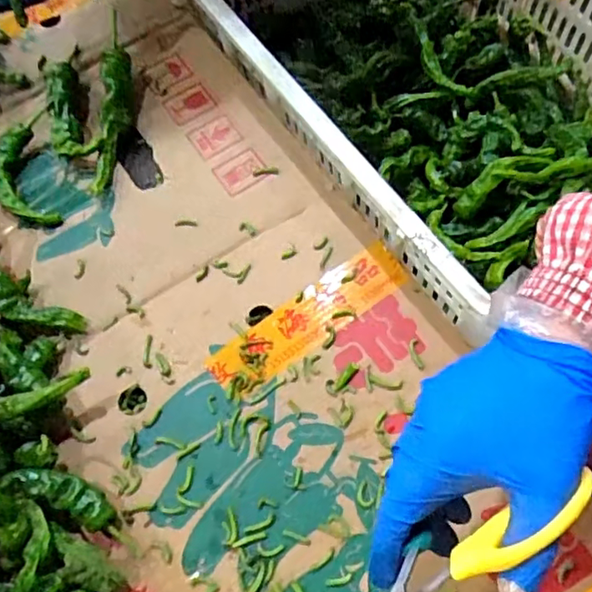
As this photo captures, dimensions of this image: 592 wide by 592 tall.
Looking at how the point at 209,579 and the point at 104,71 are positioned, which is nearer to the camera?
the point at 209,579

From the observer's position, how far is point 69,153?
1.909 feet

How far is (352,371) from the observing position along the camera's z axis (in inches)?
19.55

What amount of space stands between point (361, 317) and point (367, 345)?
0.027 metres

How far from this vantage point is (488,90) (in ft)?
2.370

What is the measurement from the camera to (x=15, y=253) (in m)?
0.565

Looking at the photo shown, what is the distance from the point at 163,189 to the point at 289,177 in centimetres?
12.4

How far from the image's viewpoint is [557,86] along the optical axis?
0.717 metres

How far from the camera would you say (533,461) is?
256 mm

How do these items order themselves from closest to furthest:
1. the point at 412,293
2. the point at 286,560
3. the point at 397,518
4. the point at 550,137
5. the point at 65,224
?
the point at 397,518
the point at 286,560
the point at 412,293
the point at 65,224
the point at 550,137

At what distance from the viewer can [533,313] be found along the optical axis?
26.8 centimetres

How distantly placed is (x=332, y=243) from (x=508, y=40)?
414 mm

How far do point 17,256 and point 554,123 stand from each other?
60.8 cm

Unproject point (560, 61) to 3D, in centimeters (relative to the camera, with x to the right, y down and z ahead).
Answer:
(32.9, -29.1, 70.4)

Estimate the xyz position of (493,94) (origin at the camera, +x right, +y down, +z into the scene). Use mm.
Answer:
(249, -254, 723)

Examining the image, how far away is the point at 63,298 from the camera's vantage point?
54.3cm

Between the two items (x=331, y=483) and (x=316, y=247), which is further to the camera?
(x=316, y=247)

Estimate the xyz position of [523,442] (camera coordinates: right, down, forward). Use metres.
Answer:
(0.104, 0.068, 0.259)

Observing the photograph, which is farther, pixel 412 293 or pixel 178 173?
pixel 178 173

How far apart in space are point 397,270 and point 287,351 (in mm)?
129

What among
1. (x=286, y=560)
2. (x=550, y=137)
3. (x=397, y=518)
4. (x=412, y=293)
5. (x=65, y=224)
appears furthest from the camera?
(x=550, y=137)

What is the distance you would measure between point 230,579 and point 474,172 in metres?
0.495

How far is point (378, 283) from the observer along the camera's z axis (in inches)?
20.79
